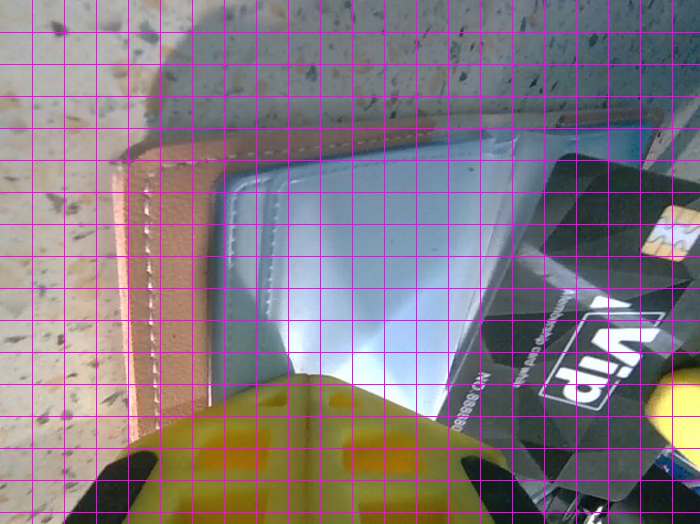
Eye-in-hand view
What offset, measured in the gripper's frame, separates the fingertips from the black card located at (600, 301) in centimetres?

right 6.5 centimeters; up 0.9 centimeters; forward 2.2 centimeters

